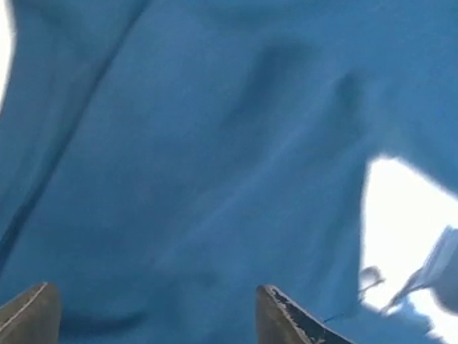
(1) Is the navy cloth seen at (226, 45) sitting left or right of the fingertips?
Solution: Right
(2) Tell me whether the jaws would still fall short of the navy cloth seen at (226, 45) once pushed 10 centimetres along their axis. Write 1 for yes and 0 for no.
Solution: 1
